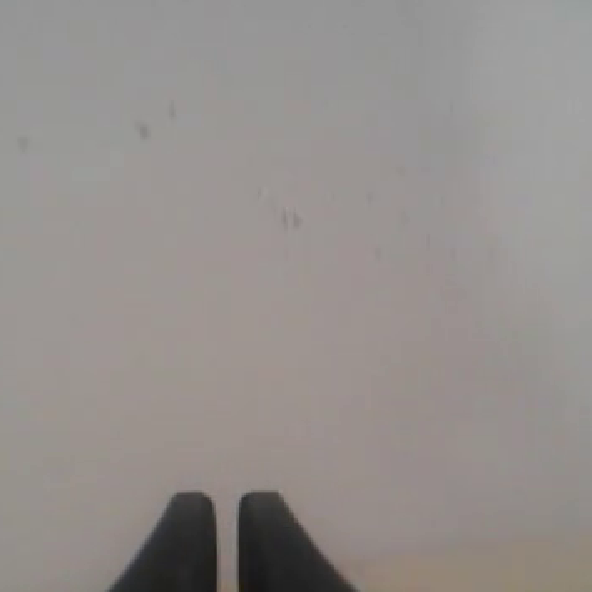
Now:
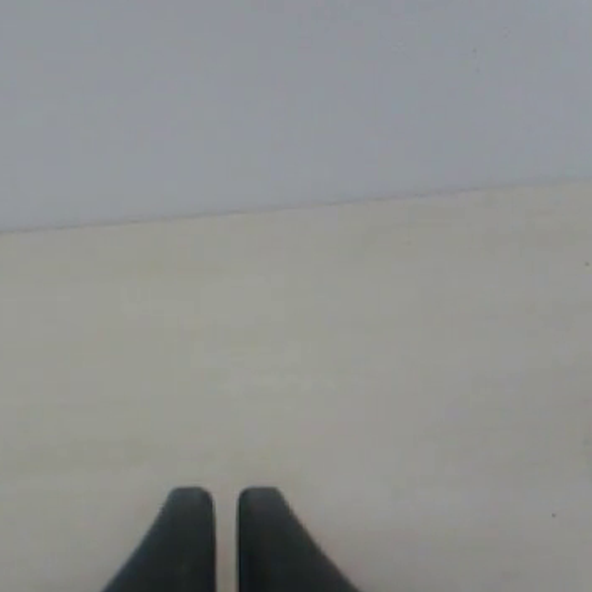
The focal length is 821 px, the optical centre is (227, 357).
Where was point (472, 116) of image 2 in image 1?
[447, 498]
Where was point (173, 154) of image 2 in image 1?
hidden
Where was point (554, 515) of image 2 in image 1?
out of view
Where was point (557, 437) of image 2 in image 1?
out of view
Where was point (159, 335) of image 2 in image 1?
out of view
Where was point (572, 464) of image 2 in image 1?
out of view
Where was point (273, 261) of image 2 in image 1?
out of view
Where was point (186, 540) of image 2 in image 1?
on the gripper
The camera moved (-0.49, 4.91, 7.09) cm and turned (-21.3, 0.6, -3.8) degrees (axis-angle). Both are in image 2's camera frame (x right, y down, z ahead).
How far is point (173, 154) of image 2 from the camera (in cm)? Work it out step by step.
In image 1: hidden, so can't triangulate
Depth by eye: about 59.7 cm
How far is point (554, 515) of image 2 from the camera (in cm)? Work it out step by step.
In image 1: out of view, so can't triangulate
Depth by eye: about 36.7 cm
